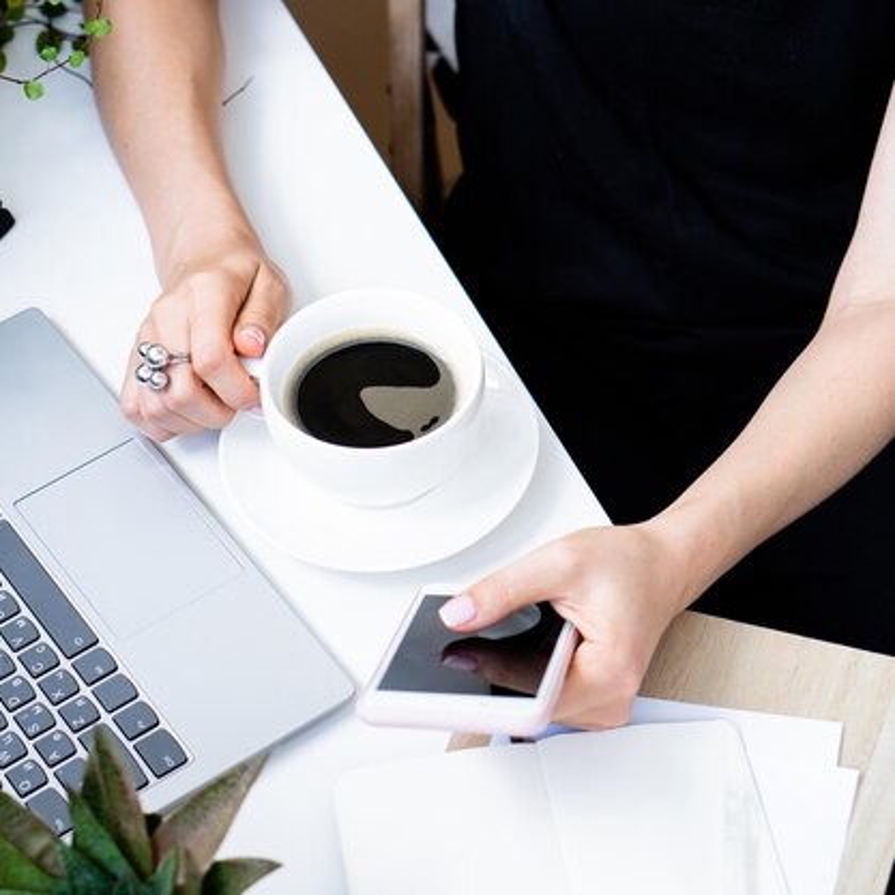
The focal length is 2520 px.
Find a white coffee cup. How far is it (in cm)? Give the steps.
Location: (372, 462)
Opposite edges: (327, 297), (421, 494)
Apparent size = √((421 - 327)² + (494 - 297)²) = 218 px
True size ≈ 10.7 cm
Distance = focal length × true size / apparent size = 2520 × 10.7 / 218 = 123.7 cm
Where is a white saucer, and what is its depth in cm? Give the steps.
Location: (387, 526)
Opposite edges: (241, 514), (533, 471)
Apparent size = √((533 - 241)² + (514 - 471)²) = 295 px
True size ≈ 14.5 cm
Distance = focal length × true size / apparent size = 2520 × 14.5 / 295 = 123.9 cm
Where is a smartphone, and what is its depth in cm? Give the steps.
Location: (471, 670)
Opposite edges: (363, 690), (571, 655)
Apparent size = √((571 - 363)² + (690 - 655)²) = 211 px
True size ≈ 9.5 cm
Distance = focal length × true size / apparent size = 2520 × 9.5 / 211 = 113.5 cm
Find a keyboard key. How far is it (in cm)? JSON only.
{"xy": [37, 589], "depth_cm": 125.1}
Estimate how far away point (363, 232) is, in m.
1.348
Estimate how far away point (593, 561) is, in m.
1.175
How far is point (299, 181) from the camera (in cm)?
137.8
